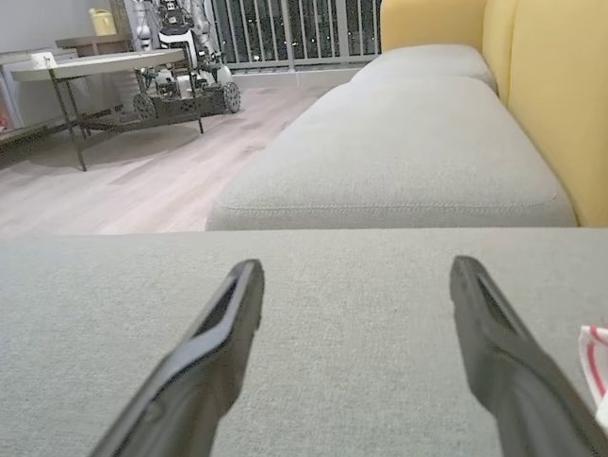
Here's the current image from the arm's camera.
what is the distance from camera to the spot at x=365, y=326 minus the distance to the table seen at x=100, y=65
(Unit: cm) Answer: Roughly -190 cm
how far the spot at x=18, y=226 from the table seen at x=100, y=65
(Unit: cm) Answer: Roughly 89 cm
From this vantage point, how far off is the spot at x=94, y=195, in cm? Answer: Roughly 196 cm
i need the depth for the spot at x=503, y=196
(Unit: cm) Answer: Roughly 63 cm
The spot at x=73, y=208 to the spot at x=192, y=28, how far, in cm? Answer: Roughly 174 cm
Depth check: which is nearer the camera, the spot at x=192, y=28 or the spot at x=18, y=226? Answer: The spot at x=18, y=226
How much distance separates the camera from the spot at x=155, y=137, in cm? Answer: Roughly 285 cm
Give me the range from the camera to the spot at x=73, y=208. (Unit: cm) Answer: Roughly 186 cm
